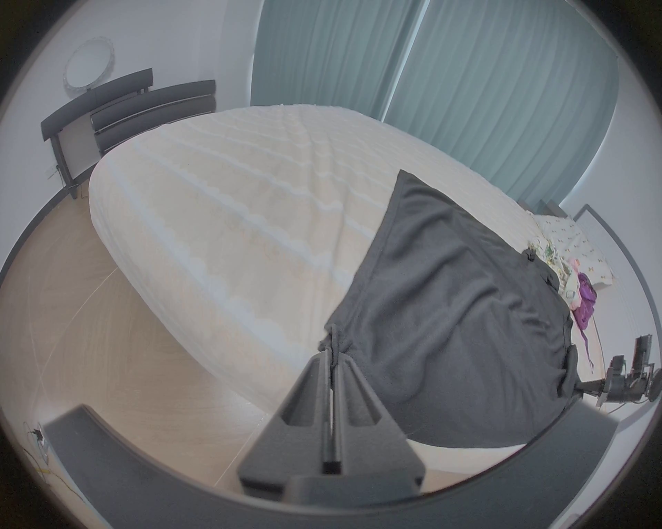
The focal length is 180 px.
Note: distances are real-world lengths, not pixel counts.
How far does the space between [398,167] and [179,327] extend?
0.506m

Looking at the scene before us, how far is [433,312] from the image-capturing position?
0.481ft

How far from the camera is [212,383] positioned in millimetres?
382

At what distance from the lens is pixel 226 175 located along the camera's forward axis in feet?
0.721

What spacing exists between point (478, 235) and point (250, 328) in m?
0.387

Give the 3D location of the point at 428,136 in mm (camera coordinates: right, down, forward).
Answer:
(807, -1059, 1171)

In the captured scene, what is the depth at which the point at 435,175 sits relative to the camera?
0.463m

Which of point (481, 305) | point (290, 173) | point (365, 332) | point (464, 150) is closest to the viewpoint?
point (365, 332)

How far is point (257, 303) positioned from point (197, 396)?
496mm

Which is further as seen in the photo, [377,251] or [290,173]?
[290,173]

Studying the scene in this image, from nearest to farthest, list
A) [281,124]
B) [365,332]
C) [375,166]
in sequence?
[365,332] < [375,166] < [281,124]

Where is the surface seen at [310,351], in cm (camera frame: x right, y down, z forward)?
(-1.4, 6.0, 11.8)

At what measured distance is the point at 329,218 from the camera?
20.5 centimetres

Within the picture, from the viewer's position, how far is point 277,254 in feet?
0.524

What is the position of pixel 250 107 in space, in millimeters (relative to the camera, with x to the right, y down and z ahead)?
(-308, -609, 516)

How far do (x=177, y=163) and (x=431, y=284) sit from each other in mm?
406

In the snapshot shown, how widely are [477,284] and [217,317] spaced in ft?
0.922

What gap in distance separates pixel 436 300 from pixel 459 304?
3.1cm

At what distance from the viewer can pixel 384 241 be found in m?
0.196

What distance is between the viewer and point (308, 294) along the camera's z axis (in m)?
0.143

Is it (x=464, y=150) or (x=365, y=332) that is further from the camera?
(x=464, y=150)

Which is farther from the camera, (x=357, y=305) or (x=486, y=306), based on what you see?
(x=486, y=306)

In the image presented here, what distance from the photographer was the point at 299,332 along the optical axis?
12.4 cm
